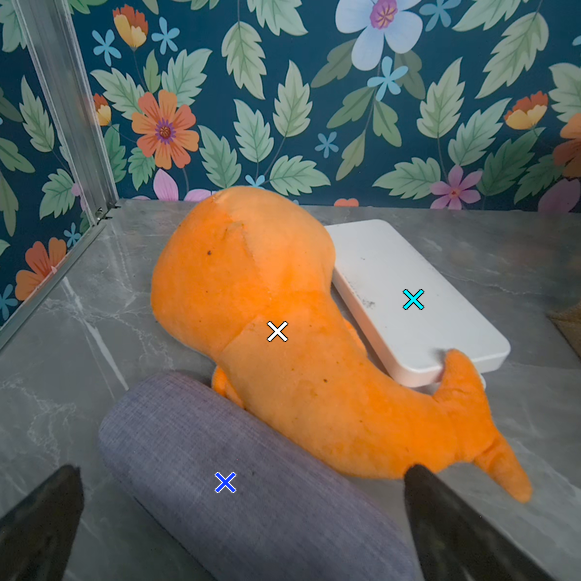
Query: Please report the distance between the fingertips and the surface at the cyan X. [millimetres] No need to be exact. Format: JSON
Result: {"value_mm": 158}
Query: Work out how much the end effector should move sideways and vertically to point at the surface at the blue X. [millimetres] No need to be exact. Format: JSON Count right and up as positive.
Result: {"right_mm": -10, "up_mm": -48}
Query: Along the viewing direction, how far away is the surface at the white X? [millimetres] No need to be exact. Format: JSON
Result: {"value_mm": 176}
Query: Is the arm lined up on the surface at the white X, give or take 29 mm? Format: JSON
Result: {"value": true}
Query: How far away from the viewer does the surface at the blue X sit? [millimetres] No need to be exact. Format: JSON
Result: {"value_mm": 146}
